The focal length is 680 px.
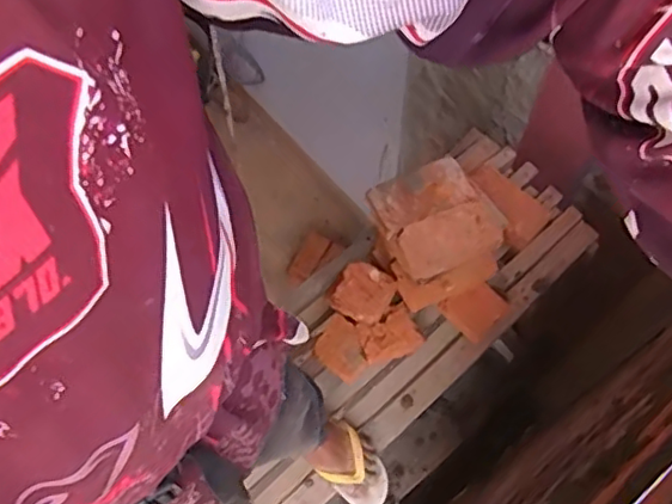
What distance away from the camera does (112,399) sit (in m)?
0.299

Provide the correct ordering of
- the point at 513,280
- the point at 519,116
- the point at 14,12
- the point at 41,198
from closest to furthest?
the point at 14,12 < the point at 41,198 < the point at 513,280 < the point at 519,116

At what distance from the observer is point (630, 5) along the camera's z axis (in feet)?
0.839

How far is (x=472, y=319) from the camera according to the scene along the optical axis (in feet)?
4.640

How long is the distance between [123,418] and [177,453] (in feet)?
0.312

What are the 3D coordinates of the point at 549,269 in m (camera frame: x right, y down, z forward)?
(0.494, 0.042, 1.551)

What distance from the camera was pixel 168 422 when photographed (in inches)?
14.47

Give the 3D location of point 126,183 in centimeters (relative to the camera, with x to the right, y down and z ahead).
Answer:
(-7.0, -2.3, 23.4)

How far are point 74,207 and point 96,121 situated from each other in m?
0.029

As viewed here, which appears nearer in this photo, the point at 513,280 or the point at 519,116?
the point at 513,280

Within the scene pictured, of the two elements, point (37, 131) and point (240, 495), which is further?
point (240, 495)

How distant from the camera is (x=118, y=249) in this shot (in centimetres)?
24.7

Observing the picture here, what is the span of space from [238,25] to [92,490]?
0.233 meters

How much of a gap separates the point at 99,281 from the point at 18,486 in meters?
0.116

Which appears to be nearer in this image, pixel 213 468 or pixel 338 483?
pixel 213 468

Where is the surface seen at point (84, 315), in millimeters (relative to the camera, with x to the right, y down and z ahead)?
(-91, 24, 248)

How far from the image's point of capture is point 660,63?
261 mm

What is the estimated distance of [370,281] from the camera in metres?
1.451

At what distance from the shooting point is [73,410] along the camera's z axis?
10.97 inches

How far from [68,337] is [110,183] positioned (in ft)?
0.201

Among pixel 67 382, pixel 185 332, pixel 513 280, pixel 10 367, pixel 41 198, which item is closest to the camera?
pixel 41 198

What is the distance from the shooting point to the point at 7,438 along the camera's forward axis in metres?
0.263

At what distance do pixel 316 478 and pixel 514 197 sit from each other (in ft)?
2.597
